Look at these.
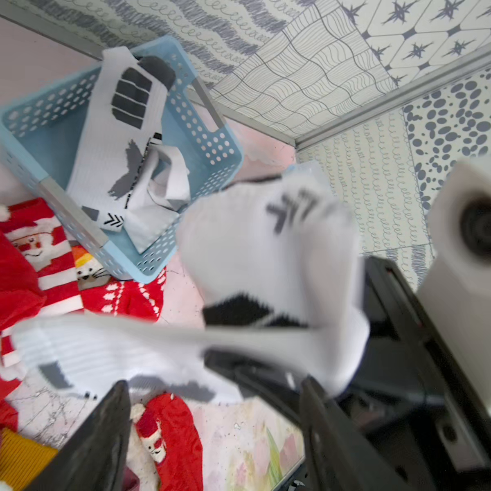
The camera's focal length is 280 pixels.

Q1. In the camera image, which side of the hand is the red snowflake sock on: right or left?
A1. left

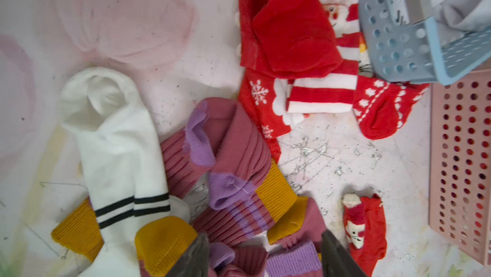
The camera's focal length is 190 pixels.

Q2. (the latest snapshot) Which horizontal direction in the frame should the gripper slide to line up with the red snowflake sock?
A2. right

